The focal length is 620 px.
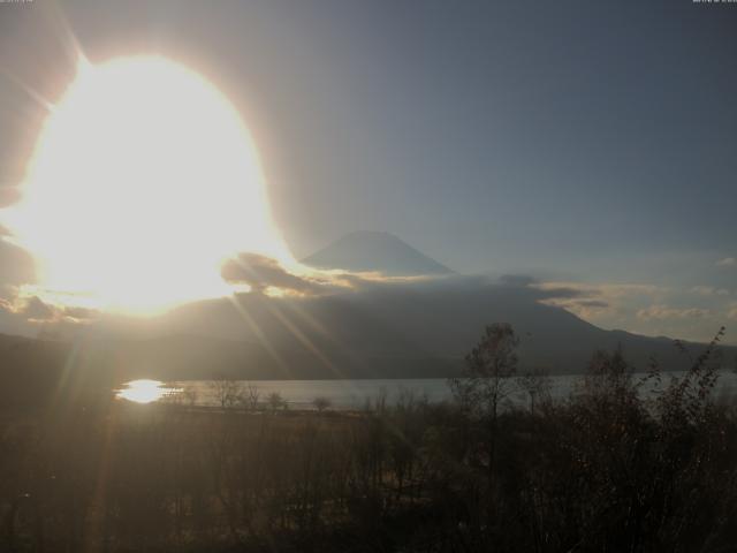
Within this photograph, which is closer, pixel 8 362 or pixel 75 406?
pixel 75 406

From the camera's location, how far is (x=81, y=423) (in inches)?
844

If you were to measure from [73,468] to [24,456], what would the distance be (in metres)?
1.43

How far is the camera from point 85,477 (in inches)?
745

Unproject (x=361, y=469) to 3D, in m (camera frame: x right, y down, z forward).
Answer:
(-0.35, 8.92, 28.59)

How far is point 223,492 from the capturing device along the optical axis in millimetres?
25469

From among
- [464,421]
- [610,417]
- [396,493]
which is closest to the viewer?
[610,417]

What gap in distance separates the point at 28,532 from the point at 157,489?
146 inches

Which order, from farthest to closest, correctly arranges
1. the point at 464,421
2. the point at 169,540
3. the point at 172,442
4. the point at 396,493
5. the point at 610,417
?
1. the point at 464,421
2. the point at 396,493
3. the point at 172,442
4. the point at 169,540
5. the point at 610,417

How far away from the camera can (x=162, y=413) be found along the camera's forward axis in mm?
27672

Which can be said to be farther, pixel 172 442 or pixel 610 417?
pixel 172 442

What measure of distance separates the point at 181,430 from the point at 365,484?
771 centimetres

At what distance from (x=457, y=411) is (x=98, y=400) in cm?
2592

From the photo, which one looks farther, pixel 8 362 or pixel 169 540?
pixel 8 362

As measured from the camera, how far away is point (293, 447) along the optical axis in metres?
25.8

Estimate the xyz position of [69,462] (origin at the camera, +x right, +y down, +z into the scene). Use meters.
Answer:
(-9.52, 5.92, 19.69)

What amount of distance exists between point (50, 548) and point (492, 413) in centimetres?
2557

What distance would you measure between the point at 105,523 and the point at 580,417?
16772mm

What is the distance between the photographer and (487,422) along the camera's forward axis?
3806cm

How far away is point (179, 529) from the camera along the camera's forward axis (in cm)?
1859

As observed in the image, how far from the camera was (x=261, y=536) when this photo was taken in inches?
758

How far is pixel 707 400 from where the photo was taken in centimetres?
686

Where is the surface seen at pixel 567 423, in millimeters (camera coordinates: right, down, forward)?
(3511, 2595, 10922)
